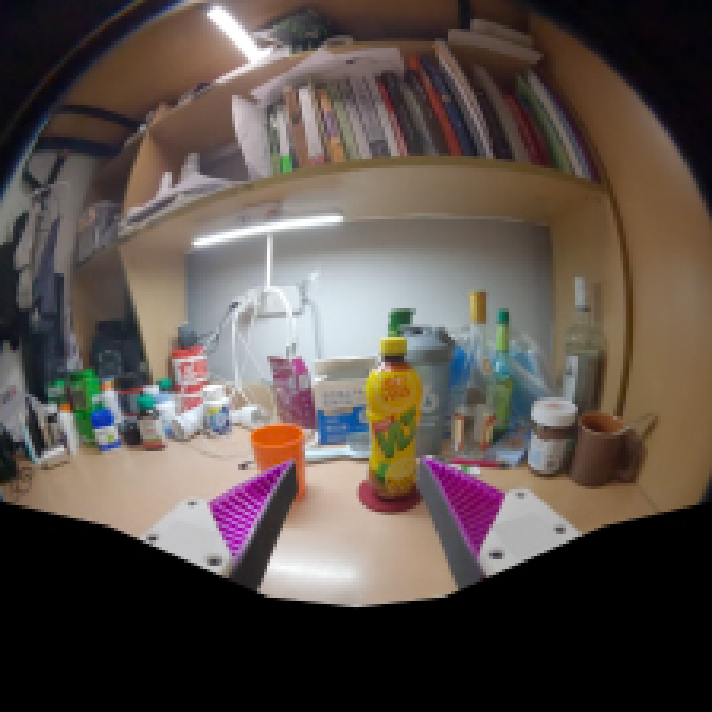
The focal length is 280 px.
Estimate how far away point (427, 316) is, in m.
0.710
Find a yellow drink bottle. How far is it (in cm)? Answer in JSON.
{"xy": [392, 417], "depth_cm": 30.9}
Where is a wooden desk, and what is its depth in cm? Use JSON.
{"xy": [357, 548], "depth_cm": 25.2}
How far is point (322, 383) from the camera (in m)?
0.494
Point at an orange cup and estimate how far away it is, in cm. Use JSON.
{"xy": [281, 449], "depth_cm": 32.4}
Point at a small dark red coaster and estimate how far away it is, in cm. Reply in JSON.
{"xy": [386, 506], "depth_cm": 32.2}
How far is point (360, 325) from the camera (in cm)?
74.1
